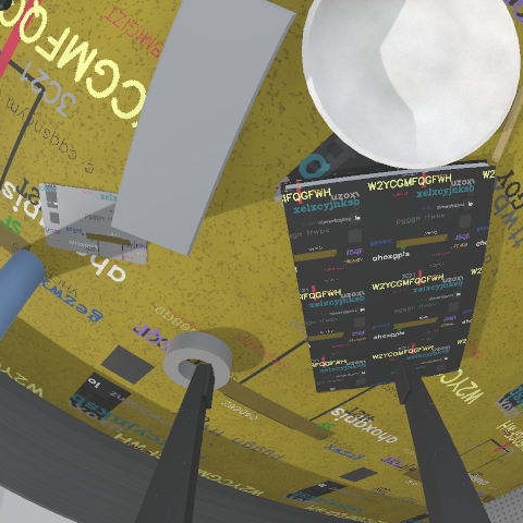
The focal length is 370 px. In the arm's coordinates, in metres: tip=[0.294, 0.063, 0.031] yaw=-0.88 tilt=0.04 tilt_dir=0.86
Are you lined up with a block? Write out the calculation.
Block: at (195, 116)
Where the gripper would land: (296, 229)
Error right in the image ≈ -0.048 m
Error up in the image ≈ 0.079 m
Image right, in the arm's axes = (cos(yaw), sin(yaw)) = (cos(-0.88), sin(-0.88)) = (0.637, -0.771)
Image up, in the arm's axes = (-sin(yaw), cos(yaw)) = (0.771, 0.637)
Move = error right * image right + error up * image up = -0.048 * (0.637, -0.771) + 0.079 * (0.771, 0.637) = (0.030, 0.087) m
Target = tip + move = (0.294, 0.063) + (0.030, 0.087) = (0.324, 0.150) m
Distance to move = sqrt(0.030^2 + 0.087^2) = 0.092 m
Lined up (within 0.02 m)? 0.092 >= 0.02, so no
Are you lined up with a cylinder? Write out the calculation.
Cylinder: at (2, 299)
Where the gripper would land: (296, 229)
Error right in the image ≈ -0.207 m
Error up in the image ≈ -0.029 m
Image right, in the arm's axes = (cos(yaw), sin(yaw)) = (cos(-0.88), sin(-0.88)) = (0.637, -0.771)
Image up, in the arm's axes = (-sin(yaw), cos(yaw)) = (0.771, 0.637)
Move = error right * image right + error up * image up = -0.207 * (0.637, -0.771) + (-0.029) * (0.771, 0.637) = (-0.154, 0.141) m
Target = tip + move = (0.294, 0.063) + (-0.154, 0.141) = (0.140, 0.204) m
Distance to move = sqrt((-0.154)^2 + 0.141^2) = 0.209 m
Lined up (within 0.02 m)? 0.209 >= 0.02, so no
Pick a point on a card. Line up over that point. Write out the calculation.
Card: at (86, 223)
Where the gripper would land: (296, 229)
Error right in the image ≈ -0.148 m
Error up in the image ≈ 0.000 m
Image right, in the arm's axes = (cos(yaw), sin(yaw)) = (cos(-0.88), sin(-0.88)) = (0.637, -0.771)
Image up, in the arm's axes = (-sin(yaw), cos(yaw)) = (0.771, 0.637)
Move = error right * image right + error up * image up = -0.148 * (0.637, -0.771) + 0.000 * (0.771, 0.637) = (-0.094, 0.114) m
Target = tip + move = (0.294, 0.063) + (-0.094, 0.114) = (0.200, 0.177) m
Distance to move = sqrt((-0.094)^2 + 0.114^2) = 0.148 m
Lined up to begin with (within 0.02 m)? 0.148 >= 0.02, so no
